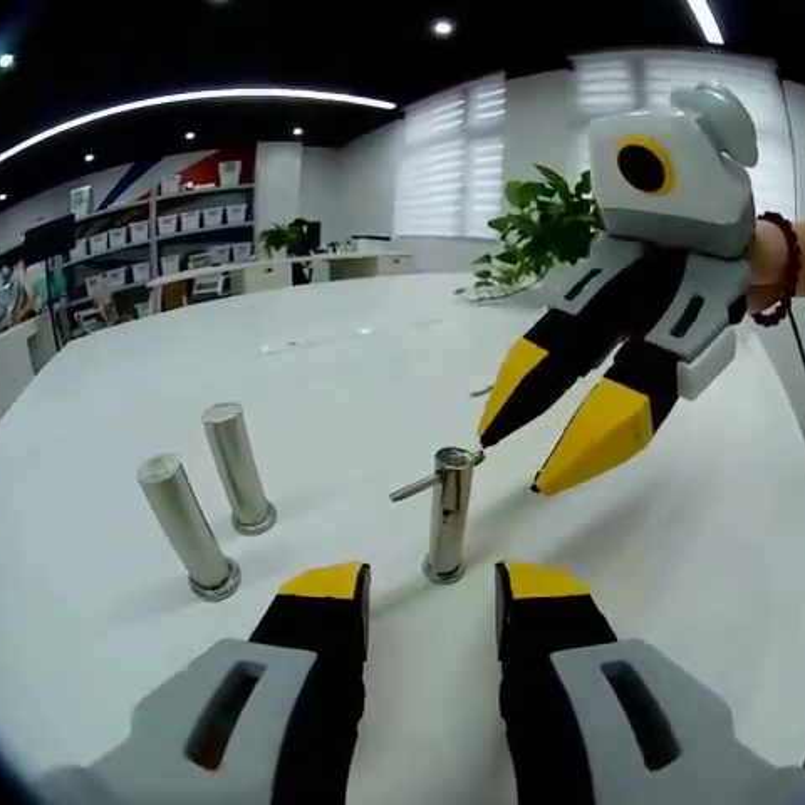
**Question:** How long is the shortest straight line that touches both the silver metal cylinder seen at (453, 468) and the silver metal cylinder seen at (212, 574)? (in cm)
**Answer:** around 8.2 centimeters

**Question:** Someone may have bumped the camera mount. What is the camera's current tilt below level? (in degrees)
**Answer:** around 26°

